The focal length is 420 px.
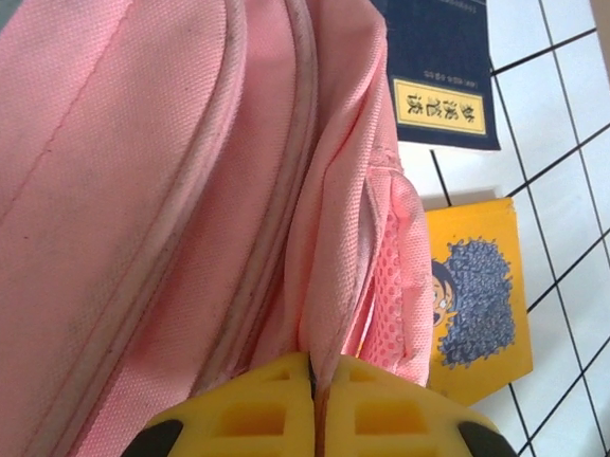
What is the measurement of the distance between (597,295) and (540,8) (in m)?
0.290

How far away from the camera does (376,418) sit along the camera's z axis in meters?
0.072

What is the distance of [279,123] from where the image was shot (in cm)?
10.7

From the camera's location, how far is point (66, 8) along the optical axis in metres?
0.096

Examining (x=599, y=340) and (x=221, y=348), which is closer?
(x=221, y=348)

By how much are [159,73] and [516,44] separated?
1.203 feet

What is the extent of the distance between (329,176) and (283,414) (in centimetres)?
4.9

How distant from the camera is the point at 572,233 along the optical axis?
1.319 feet

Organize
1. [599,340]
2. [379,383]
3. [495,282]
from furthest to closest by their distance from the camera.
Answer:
[599,340] > [495,282] > [379,383]

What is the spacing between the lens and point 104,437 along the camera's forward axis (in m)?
0.096

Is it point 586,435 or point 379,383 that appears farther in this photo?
point 586,435

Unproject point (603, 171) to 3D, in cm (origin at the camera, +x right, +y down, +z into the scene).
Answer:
(31.6, -6.0, 43.5)

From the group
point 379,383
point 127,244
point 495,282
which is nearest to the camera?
point 379,383

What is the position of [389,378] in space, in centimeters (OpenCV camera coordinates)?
(1.6, 2.8, 7.9)

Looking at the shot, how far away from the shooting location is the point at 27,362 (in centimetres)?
9.1

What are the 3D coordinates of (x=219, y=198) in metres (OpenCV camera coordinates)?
(-0.022, -0.008, 0.108)

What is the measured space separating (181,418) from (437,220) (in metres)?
0.252

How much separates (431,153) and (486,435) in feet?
0.882

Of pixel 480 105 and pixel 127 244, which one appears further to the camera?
pixel 480 105

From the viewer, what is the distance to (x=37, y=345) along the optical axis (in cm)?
9.2

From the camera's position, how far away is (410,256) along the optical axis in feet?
0.365

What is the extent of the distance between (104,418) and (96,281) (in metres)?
0.033

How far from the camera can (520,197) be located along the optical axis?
1.181ft
